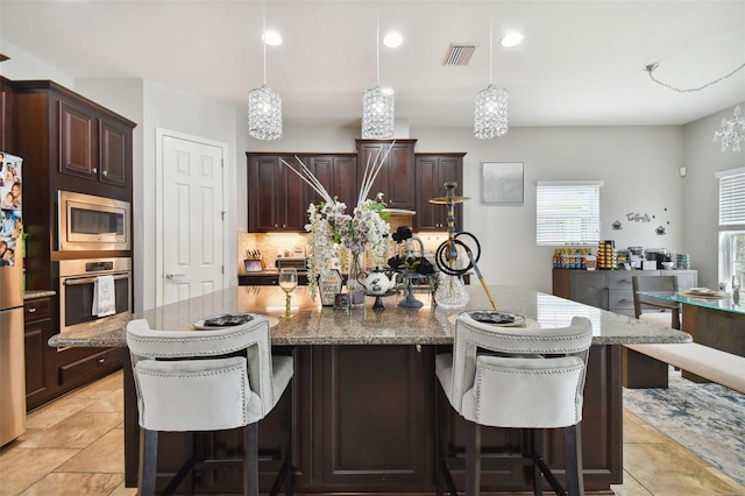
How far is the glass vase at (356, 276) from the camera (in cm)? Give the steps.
Edge pixels: (352, 251), (357, 306)
Physical size ~ 31.5 cm
Size in the image = sqrt((357 - 352)**2 + (306 - 251)**2) = 55 px
Focal length ~ 350 px
Distance from the camera = focal length * physical size / size in the image = 350 * 31.5 / 55 = 200.5 cm
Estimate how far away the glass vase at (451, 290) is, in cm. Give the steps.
Edge pixels: (451, 275), (451, 309)
Physical size ~ 18.8 cm
Size in the image = 309 - 275 = 34 px
Distance from the camera = focal length * physical size / size in the image = 350 * 18.8 / 34 = 193.5 cm
